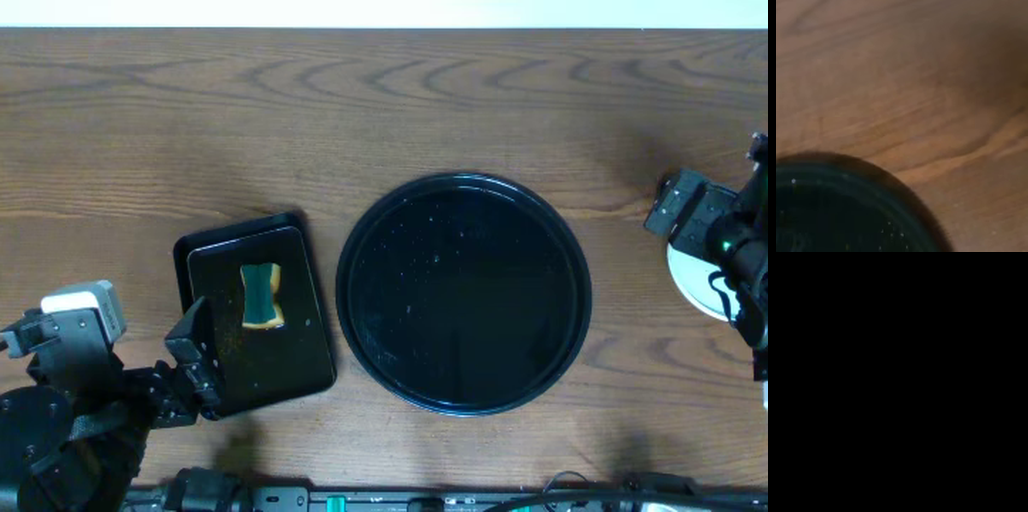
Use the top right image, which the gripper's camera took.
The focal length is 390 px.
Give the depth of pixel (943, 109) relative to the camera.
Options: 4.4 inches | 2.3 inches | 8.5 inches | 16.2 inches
16.2 inches
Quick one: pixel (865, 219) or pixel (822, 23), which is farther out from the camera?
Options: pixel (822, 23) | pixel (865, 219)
pixel (822, 23)
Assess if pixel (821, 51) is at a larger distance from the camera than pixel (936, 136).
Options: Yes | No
Yes
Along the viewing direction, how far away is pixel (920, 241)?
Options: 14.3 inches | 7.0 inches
14.3 inches
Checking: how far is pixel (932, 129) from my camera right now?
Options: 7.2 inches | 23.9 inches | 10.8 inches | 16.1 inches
16.1 inches
